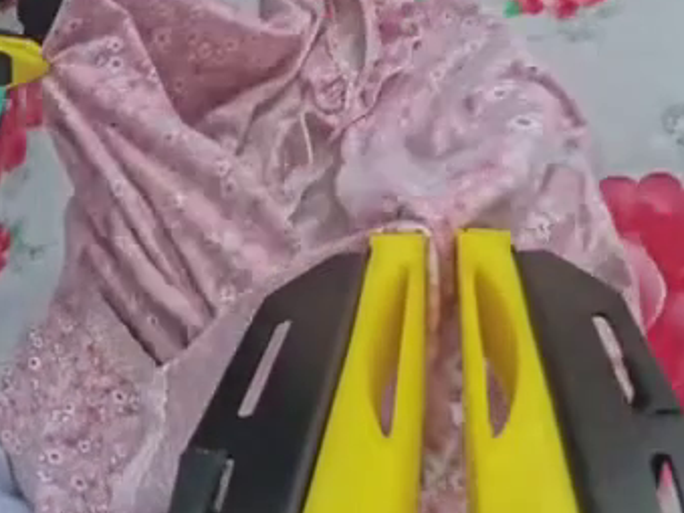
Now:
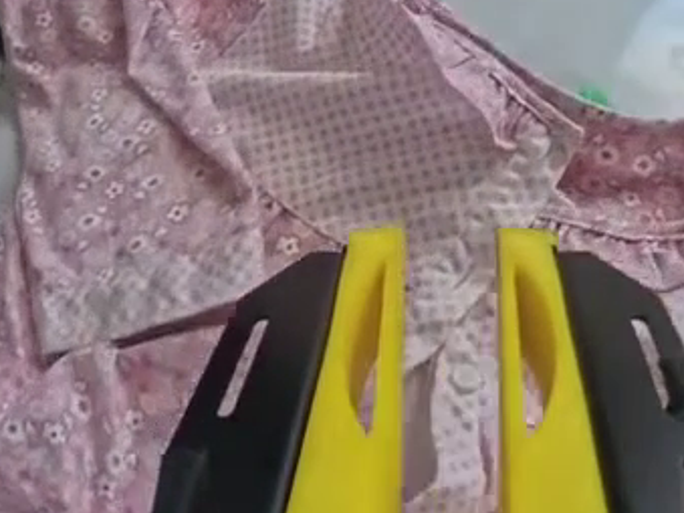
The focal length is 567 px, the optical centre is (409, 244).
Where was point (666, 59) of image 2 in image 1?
out of view
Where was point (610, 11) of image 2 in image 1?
out of view
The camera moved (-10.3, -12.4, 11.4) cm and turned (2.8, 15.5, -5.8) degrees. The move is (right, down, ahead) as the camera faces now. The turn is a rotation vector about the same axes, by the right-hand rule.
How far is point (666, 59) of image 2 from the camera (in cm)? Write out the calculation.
Same point in image 1: out of view, so can't triangulate
Depth by eye ≈ 35.0 cm
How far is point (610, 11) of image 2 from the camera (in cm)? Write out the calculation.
Same point in image 1: out of view, so can't triangulate
Depth by eye ≈ 37.0 cm
